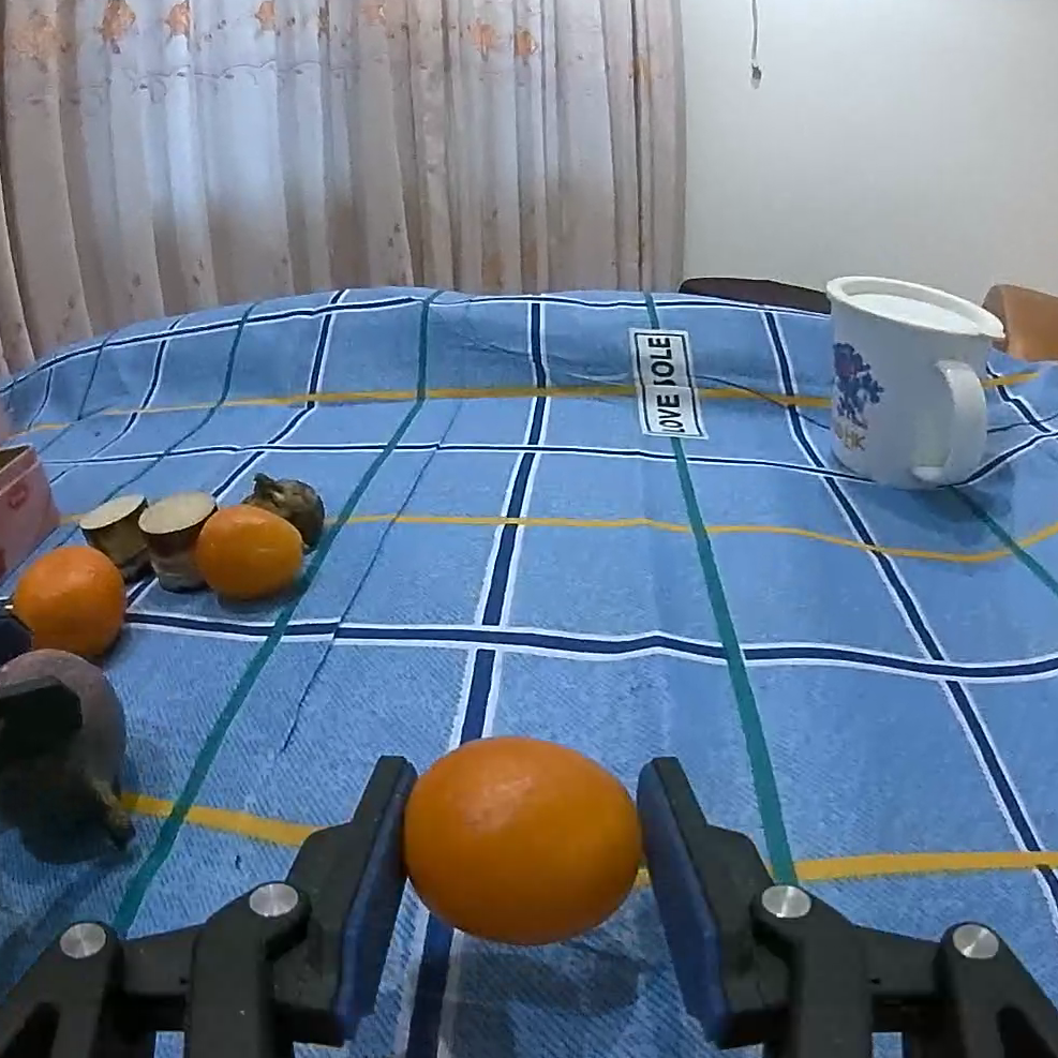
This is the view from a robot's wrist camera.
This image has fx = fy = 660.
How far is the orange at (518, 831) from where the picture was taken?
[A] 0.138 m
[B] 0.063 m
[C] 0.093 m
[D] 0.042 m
[C] 0.093 m
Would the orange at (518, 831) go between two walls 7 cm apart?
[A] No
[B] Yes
[B] Yes
